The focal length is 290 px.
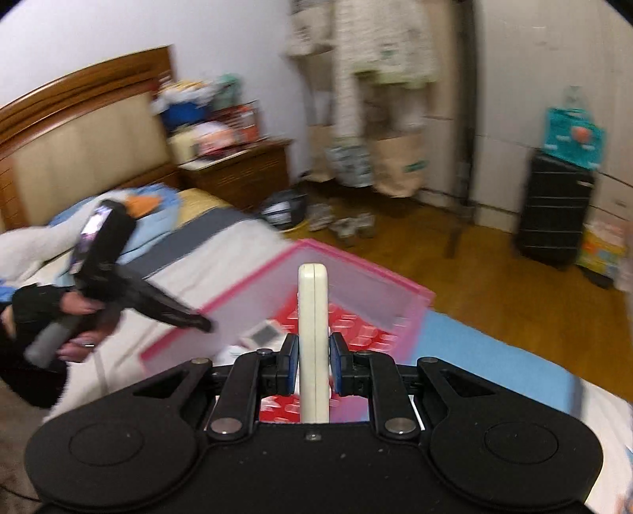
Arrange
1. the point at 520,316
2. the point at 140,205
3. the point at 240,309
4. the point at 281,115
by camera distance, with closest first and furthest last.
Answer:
the point at 240,309 < the point at 140,205 < the point at 520,316 < the point at 281,115

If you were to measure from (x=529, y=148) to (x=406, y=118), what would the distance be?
666 millimetres

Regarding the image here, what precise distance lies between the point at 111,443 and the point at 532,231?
1.506 metres

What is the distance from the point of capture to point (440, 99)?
50.04 inches

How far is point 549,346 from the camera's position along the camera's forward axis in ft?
2.578

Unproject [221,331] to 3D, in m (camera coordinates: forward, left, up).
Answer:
(0.376, 0.121, -0.076)

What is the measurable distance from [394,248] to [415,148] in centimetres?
53.1

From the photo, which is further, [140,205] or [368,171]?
[368,171]

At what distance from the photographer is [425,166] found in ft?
4.621

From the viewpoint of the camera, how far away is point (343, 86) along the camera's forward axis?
3.406ft

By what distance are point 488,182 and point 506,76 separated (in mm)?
586

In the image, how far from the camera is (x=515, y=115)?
3.262 ft

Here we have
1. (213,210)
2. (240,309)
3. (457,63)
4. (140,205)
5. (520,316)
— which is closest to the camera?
(240,309)

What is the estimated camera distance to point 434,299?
105.5cm

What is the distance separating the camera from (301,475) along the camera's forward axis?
0.044m

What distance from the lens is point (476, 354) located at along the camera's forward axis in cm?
35.1

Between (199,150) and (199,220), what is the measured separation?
1.231 ft

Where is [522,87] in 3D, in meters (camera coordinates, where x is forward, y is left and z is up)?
(0.890, -0.969, 0.869)

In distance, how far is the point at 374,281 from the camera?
1.241ft

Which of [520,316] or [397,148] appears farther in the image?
[397,148]

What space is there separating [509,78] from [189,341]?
1562 mm

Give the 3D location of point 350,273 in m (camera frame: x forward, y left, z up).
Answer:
(0.404, -0.052, 0.002)
